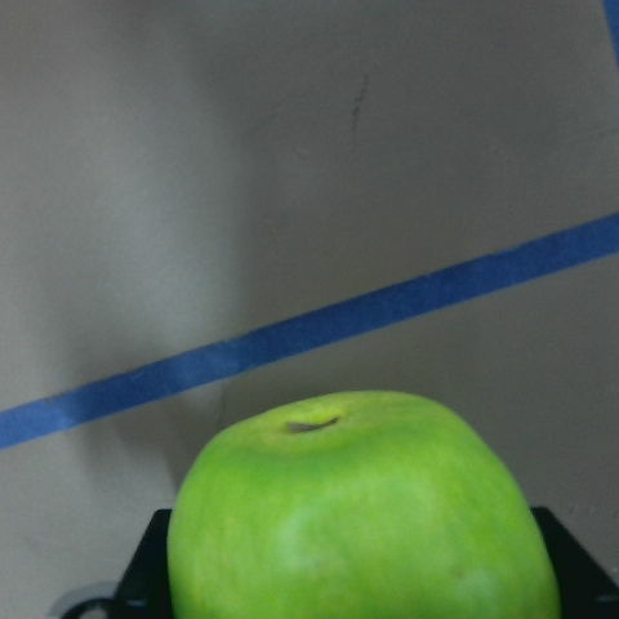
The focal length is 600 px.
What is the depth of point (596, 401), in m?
0.169
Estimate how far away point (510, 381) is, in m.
0.167
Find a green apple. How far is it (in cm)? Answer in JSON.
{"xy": [352, 503], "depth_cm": 12.0}
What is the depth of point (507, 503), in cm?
13.0
